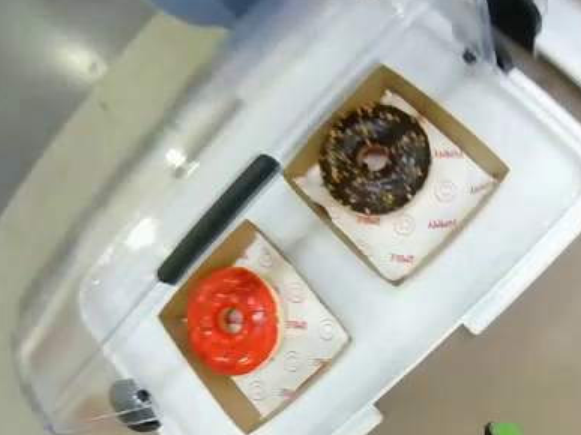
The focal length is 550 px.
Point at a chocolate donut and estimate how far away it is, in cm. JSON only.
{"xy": [376, 135], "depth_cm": 42.7}
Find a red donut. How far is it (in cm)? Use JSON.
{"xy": [234, 323], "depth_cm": 47.6}
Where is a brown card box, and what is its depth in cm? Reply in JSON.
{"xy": [382, 80], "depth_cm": 43.5}
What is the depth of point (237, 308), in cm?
46.8
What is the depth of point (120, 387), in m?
0.493
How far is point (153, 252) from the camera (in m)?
0.519
